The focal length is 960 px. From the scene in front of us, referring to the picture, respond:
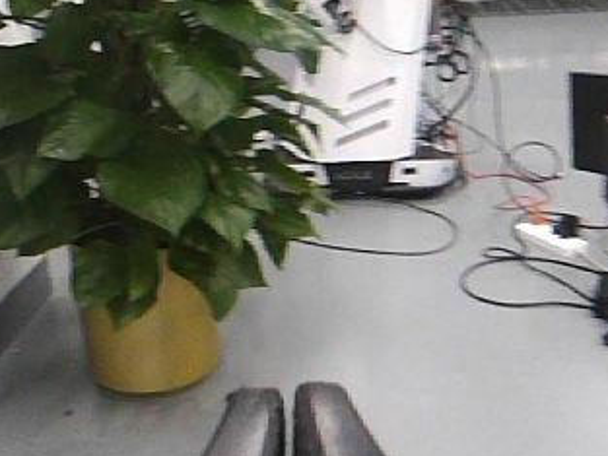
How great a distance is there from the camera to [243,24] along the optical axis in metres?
1.570

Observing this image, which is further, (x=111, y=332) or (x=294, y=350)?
(x=294, y=350)

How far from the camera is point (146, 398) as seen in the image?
78.65 inches

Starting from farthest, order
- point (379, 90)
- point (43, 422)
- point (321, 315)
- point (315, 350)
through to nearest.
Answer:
1. point (379, 90)
2. point (321, 315)
3. point (315, 350)
4. point (43, 422)

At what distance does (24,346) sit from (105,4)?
0.933m

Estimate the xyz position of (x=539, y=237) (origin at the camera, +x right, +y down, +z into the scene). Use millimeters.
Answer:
(647, 27, 2686)

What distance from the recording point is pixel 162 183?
63.83 inches

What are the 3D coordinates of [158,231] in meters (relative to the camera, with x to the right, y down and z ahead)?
(-0.276, 0.008, 1.802)

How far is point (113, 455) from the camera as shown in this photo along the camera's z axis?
5.935 feet

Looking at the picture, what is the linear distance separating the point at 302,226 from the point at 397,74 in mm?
1266

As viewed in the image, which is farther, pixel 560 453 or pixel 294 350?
pixel 294 350

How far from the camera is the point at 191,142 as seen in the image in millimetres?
1713

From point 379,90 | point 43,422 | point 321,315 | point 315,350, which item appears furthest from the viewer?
point 379,90

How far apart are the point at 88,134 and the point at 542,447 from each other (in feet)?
3.287

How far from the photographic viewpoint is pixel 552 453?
179.0 cm

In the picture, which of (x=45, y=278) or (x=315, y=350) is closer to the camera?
(x=315, y=350)

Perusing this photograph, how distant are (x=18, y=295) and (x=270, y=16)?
106.4cm

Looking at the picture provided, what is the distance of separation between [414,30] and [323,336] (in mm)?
1154

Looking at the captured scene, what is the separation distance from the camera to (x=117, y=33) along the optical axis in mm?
1716

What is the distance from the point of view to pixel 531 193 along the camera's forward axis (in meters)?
3.164

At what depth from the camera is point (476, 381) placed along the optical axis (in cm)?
203.8

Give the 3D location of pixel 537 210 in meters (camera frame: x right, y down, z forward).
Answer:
(0.697, -0.053, 2.917)

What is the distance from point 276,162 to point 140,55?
339 millimetres
